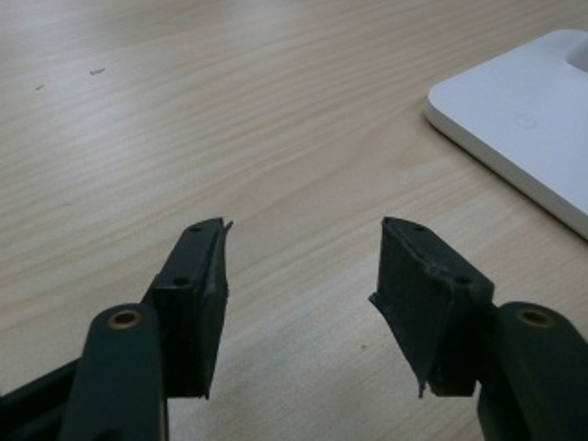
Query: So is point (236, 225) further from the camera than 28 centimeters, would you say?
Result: Nope.
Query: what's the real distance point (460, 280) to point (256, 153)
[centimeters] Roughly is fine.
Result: 13 centimeters.
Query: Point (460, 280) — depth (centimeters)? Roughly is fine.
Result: 7 centimeters.
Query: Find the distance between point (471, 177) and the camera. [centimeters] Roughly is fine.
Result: 18 centimeters.
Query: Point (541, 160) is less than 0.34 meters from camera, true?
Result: Yep.
